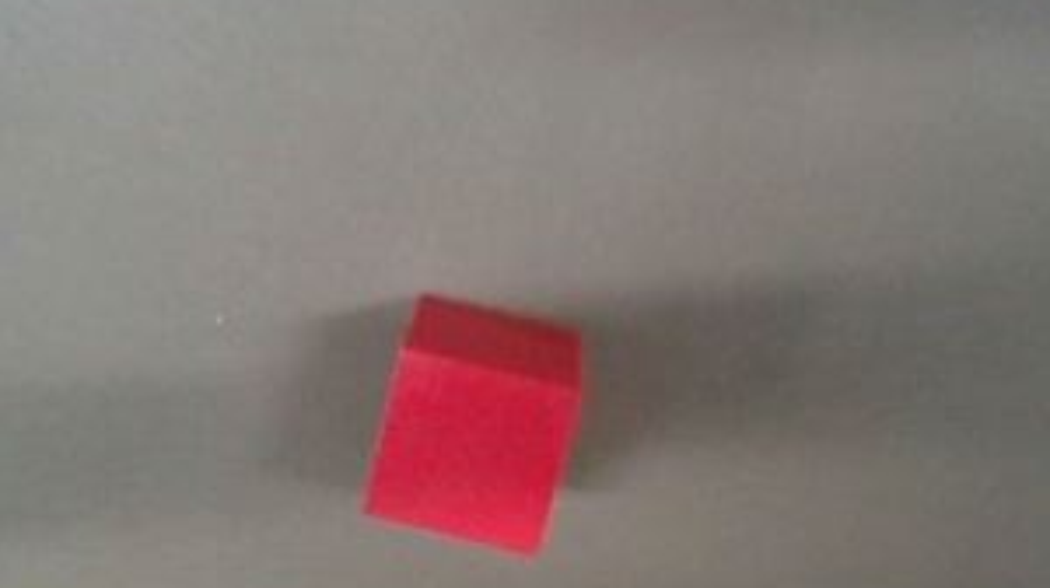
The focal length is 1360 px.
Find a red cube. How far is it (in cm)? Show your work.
Position in the image: (481, 414)
Edge pixels: (452, 532), (506, 315)
Size in the image = sqrt((506 - 452)^2 + (532 - 315)^2) = 224 px
Physical size: about 4.4 cm
Distance = focal length * physical size / size in the image = 1360 * 4.4 / 224 = 26.7 cm
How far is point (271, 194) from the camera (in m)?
0.277
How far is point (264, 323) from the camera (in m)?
0.282
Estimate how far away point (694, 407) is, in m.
0.285
